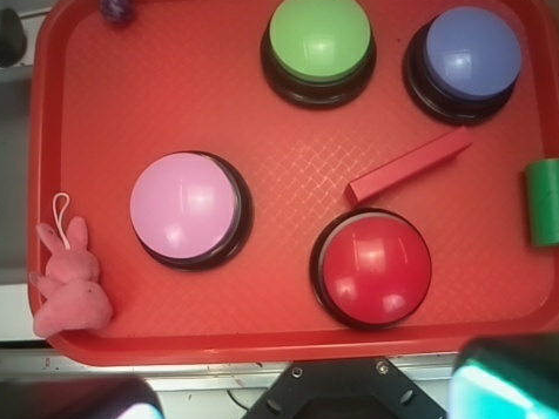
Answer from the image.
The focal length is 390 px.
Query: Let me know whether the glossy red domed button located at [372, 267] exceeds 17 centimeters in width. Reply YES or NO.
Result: NO.
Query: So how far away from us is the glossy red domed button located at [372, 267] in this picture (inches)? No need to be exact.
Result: ~10 inches.
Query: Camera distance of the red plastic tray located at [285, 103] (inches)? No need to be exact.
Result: ~12 inches.
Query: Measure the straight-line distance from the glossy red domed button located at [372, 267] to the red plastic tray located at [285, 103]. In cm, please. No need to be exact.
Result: ~14 centimeters.
